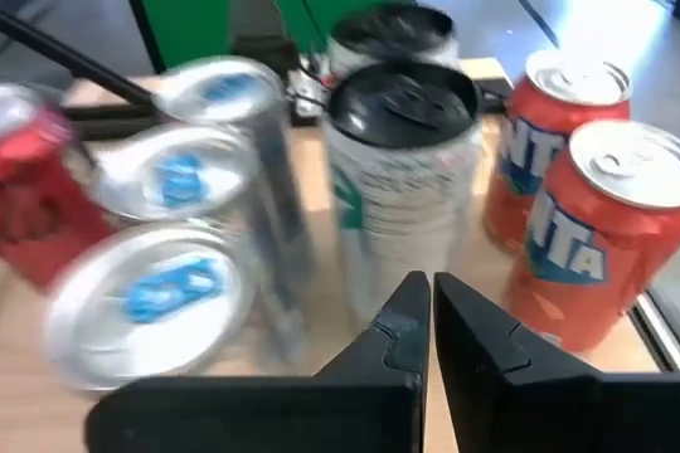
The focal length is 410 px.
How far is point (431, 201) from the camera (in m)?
0.136
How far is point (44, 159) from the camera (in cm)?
19.0
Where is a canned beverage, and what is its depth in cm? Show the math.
Position in the image: (623, 189)
Endpoints: (541, 188), (656, 270)
Size in pixels = sqrt((656 - 541)**2 + (270 - 188)**2) = 141 px
Physical size ~ 6.1 cm
Depth = focal length * physical size / size in pixels = 410 * 6.1 / 141 = 17.7 cm
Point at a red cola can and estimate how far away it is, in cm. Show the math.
Position in the image: (53, 225)
Endpoints: (55, 111), (55, 277)
Size in pixels = 277 - 111 = 166 px
Physical size ~ 9.0 cm
Depth = focal length * physical size / size in pixels = 410 * 9.0 / 166 = 22.2 cm
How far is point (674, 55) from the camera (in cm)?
241.5
